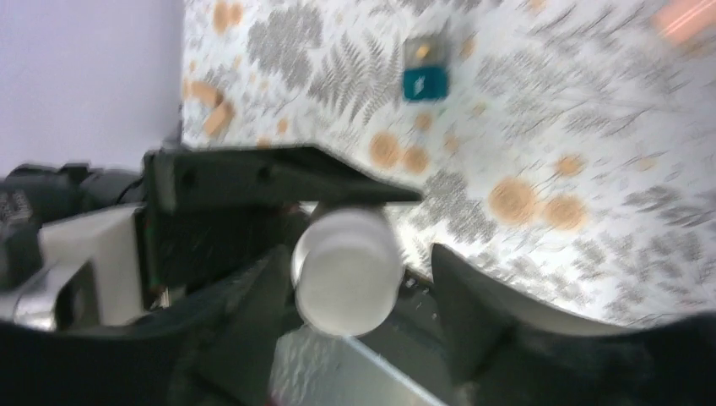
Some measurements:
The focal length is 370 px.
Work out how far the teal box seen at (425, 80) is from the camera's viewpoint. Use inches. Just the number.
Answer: 13.1
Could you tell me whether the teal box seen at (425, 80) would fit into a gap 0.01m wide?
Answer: Nope
